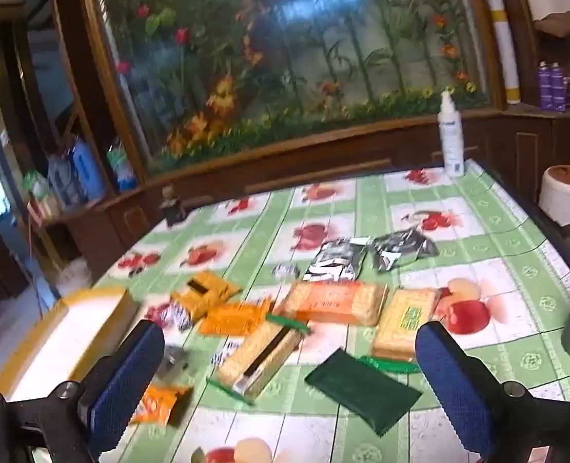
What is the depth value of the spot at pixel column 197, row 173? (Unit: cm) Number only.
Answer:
147.3
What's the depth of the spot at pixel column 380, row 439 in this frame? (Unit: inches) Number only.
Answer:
7.9
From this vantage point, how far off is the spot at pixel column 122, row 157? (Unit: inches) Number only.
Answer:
59.6
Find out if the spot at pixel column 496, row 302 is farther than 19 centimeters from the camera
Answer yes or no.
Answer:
yes
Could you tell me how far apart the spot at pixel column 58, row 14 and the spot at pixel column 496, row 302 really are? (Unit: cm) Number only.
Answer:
215.9
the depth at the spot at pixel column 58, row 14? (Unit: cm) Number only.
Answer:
110.7
